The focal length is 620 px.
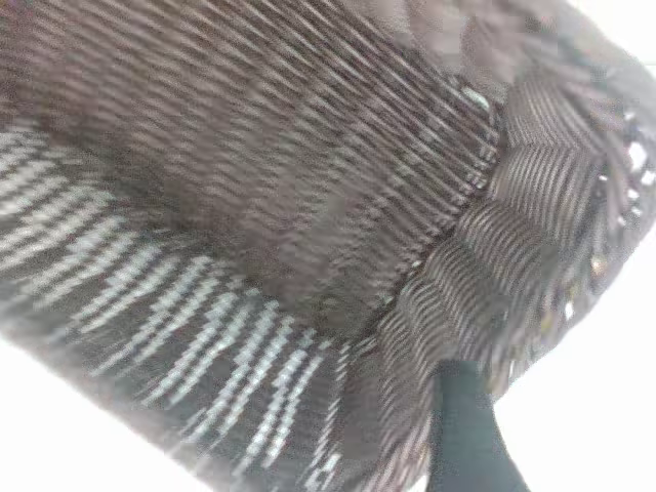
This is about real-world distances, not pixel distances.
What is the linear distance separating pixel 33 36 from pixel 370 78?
0.15 meters

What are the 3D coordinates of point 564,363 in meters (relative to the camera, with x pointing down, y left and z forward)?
(0.051, -0.110, 0.285)

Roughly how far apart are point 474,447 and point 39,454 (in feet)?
1.18

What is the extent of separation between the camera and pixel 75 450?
37.6cm

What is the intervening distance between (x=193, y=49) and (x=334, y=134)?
0.245 feet

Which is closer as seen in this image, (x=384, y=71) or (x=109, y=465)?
(x=384, y=71)

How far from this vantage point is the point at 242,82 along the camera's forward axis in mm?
284

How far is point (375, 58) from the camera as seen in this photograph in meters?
0.27

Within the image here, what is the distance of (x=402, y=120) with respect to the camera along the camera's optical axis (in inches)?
10.75

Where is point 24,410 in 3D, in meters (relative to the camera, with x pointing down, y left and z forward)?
(0.096, 0.179, 0.377)

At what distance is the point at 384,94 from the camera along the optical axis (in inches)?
10.70

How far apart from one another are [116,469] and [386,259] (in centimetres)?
21.3

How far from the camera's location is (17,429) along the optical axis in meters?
0.38

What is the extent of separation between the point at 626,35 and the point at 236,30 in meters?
0.16

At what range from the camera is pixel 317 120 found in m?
0.28

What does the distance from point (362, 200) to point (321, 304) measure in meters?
0.05

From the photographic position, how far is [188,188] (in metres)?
0.30

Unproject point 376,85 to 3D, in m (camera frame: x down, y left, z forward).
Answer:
(-0.072, -0.024, 0.271)

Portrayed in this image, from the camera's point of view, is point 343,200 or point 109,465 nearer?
point 343,200

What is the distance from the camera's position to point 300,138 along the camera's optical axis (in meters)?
0.28
